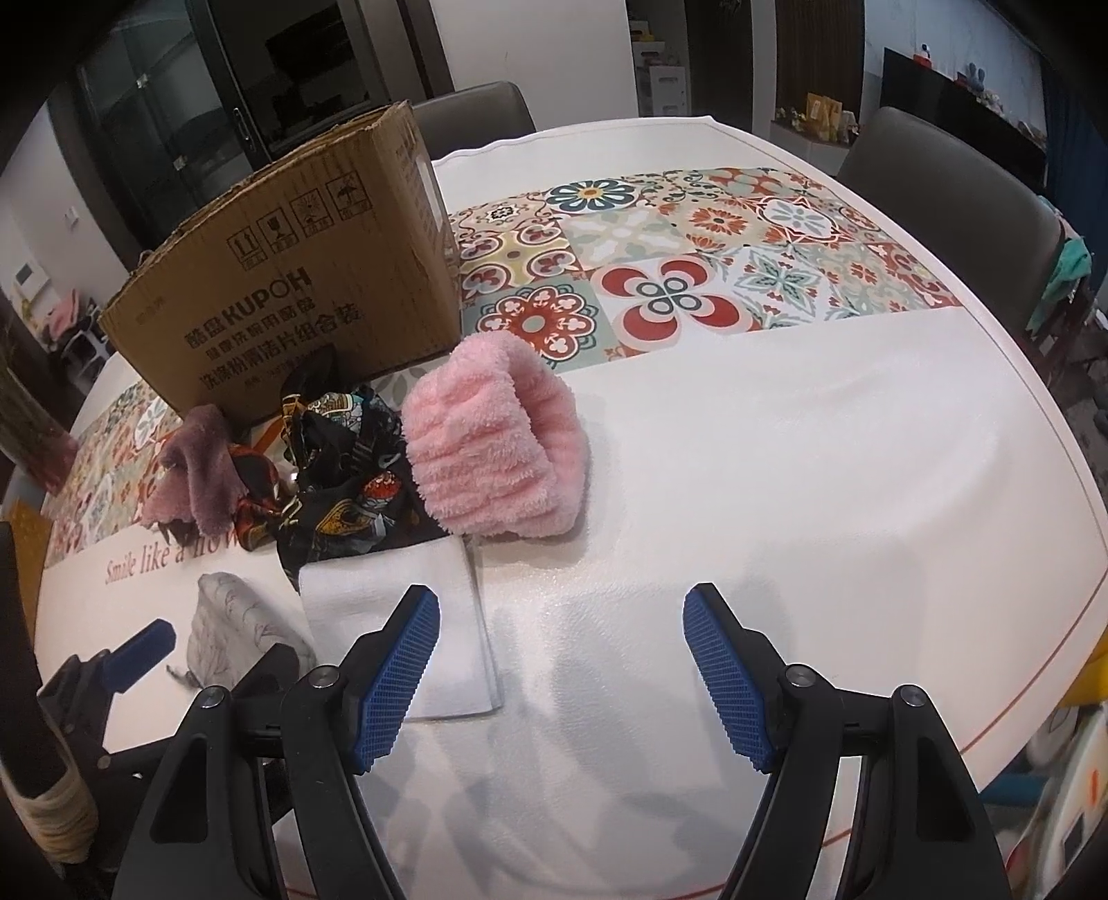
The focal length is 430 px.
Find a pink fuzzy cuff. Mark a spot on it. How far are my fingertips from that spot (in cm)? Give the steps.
Where the fingertips would meet: at (564, 595), depth ≈ 12.9 cm
Pink fuzzy cuff: at (498, 451), depth ≈ 14.9 cm
Ahead = object depth − fingertip depth = 14.9 − 12.9 = 2.0 cm
Right of the fingertips ≈ -2.3 cm
Down from the fingertips ≈ -4.6 cm
Straight-line distance = √(ahead² + right² + down²) = √(2.0² + (-2.3)² + (-4.6)²) = 5.5 cm
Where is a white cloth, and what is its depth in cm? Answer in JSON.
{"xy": [352, 595], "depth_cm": 16.8}
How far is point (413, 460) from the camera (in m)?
0.164
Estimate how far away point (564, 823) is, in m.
0.127
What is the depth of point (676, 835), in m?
0.117
